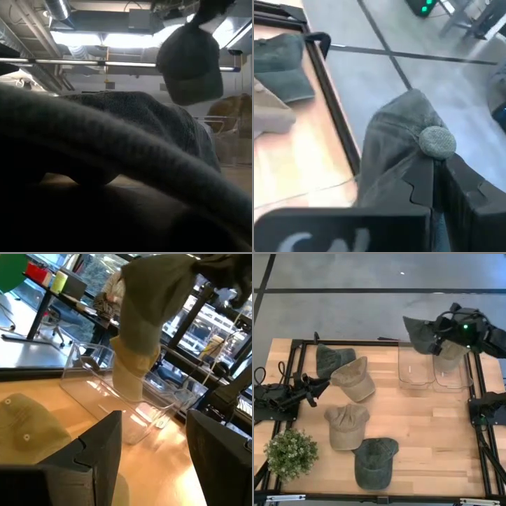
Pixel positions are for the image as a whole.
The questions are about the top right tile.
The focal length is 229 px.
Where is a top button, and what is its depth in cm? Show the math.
Position in the image: (436, 140)
Endpoints: (419, 143), (456, 143)
Size in the image = 456 − 419 = 37 px
Physical size ≈ 1.6 cm
Depth = focal length × physical size / size in the image = 229 × 1.6 / 37 = 9.9 cm
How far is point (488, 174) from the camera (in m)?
2.14
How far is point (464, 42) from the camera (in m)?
3.43
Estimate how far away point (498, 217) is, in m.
0.05
